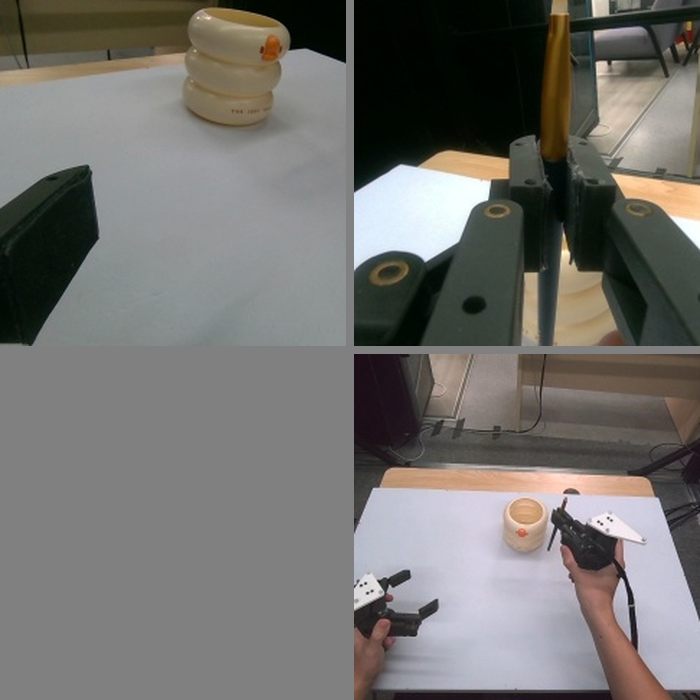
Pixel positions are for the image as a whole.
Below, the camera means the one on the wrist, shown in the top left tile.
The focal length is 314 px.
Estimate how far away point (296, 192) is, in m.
0.259
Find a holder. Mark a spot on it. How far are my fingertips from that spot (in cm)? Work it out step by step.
Where the fingertips would meet: at (245, 179), depth ≈ 11.2 cm
Holder: at (237, 65), depth ≈ 29.6 cm
Ahead = object depth - fingertip depth = 29.6 - 11.2 = 18.4 cm
Right of the fingertips ≈ 0.8 cm
Down from the fingertips ≈ -10.4 cm
Straight-line distance = sqrt(ahead^2 + right^2 + down^2) = sqrt(18.4^2 + 0.8^2 + (-10.4)^2) = 21.2 cm
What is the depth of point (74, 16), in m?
1.398
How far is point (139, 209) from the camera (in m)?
0.216
